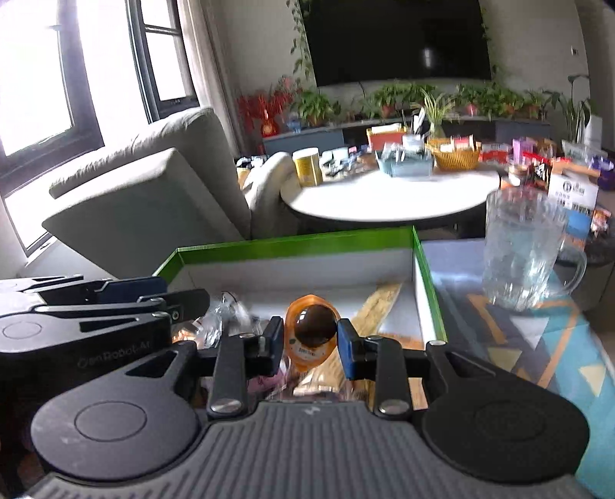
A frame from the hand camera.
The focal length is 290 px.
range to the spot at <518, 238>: 19.4 centimetres
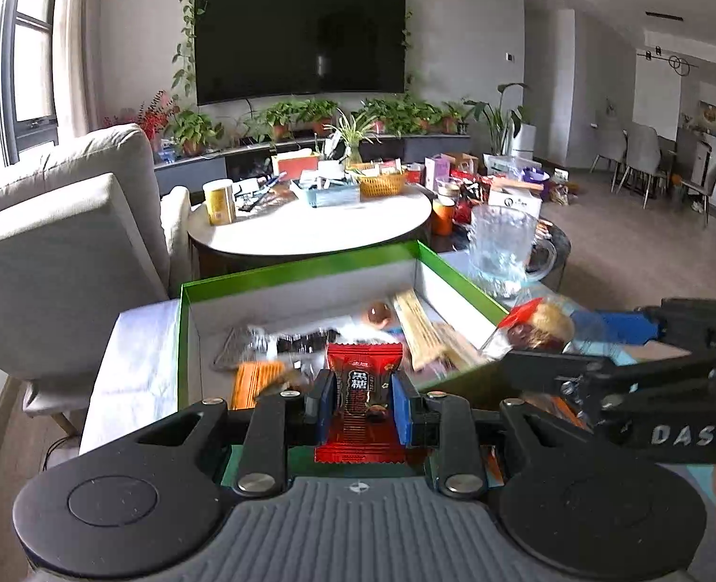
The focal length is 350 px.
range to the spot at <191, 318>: 34.4 centimetres
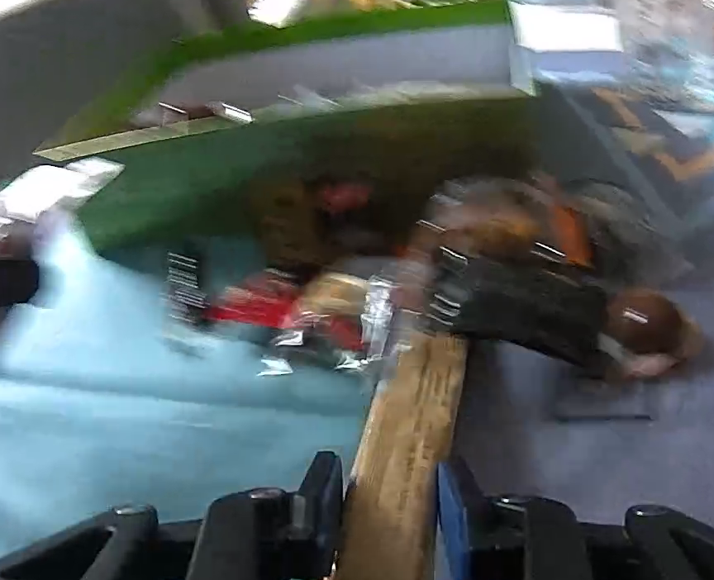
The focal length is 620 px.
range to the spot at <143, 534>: 8.1 centimetres
